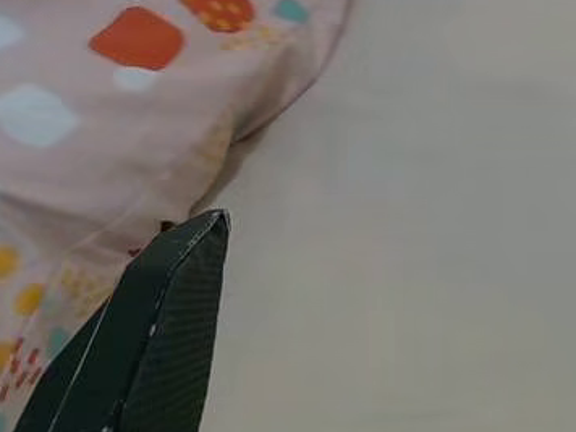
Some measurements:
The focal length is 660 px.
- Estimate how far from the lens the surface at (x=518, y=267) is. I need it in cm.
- approximately 28.2 centimetres
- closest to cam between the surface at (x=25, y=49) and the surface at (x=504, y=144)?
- the surface at (x=504, y=144)
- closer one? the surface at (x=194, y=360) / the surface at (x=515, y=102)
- the surface at (x=194, y=360)
